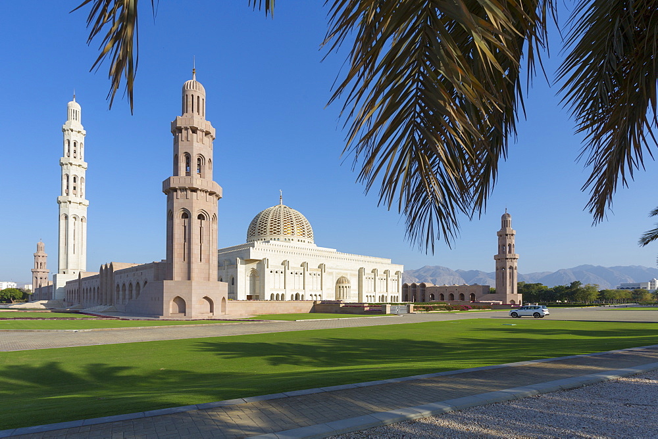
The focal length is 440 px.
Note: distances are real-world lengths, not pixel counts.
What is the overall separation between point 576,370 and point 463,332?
11.1 metres

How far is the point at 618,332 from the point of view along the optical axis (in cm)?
1847

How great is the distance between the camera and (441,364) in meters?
9.30

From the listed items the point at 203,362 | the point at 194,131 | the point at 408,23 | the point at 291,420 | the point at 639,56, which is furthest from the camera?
the point at 194,131

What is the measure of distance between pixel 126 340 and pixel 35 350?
3241 mm

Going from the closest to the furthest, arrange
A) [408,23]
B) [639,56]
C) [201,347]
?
[408,23]
[639,56]
[201,347]

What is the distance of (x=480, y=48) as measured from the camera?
1.86 m

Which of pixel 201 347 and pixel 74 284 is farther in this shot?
pixel 74 284

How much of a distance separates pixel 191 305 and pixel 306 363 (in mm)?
24924

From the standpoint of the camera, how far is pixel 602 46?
4.05m

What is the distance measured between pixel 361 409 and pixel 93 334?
17023 mm

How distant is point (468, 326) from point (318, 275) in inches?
1777

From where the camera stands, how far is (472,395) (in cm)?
602

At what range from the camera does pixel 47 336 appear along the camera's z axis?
18266 millimetres

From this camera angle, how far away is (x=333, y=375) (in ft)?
25.8

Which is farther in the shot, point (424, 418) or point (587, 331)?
point (587, 331)

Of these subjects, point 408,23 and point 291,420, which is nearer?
point 408,23

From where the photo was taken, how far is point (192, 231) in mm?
34938

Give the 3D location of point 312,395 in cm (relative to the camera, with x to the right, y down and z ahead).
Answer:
(-23, 243, 610)

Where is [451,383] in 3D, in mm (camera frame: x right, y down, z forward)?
(1905, 2563, 6898)

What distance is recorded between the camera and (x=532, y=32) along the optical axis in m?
2.93

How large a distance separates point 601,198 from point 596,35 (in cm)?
170

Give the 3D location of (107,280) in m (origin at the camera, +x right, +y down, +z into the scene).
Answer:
(-27.20, 7.48, 54.28)
